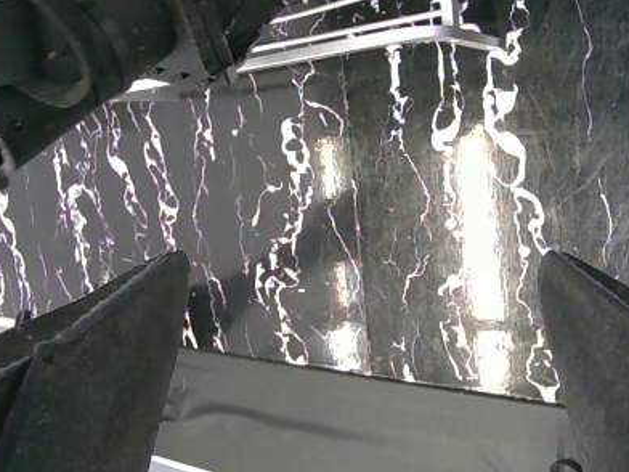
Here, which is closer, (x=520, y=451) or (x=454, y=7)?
(x=454, y=7)

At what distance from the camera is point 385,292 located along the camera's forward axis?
18.57 inches

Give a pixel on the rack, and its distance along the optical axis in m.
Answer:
[381, 39], 0.325 m

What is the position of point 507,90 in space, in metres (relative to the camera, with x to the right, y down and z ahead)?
(0.123, -0.092, 0.385)

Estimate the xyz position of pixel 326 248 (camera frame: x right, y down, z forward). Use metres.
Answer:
(0.010, 0.009, 0.496)

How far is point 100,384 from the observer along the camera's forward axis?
106 mm

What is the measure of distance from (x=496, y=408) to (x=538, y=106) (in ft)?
0.68

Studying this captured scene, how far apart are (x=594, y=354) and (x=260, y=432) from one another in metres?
0.50

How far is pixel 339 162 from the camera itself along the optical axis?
472 mm

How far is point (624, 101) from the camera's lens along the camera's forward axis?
0.35m

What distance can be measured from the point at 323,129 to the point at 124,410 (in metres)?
0.38

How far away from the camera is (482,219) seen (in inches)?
16.30

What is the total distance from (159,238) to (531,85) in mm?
377

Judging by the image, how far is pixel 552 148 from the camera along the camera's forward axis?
377 millimetres

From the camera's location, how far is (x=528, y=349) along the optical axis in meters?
0.41

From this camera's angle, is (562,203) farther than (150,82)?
No

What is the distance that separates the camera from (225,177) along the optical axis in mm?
544

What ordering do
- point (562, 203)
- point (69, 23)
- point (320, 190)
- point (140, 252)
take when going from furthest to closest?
point (140, 252)
point (320, 190)
point (562, 203)
point (69, 23)
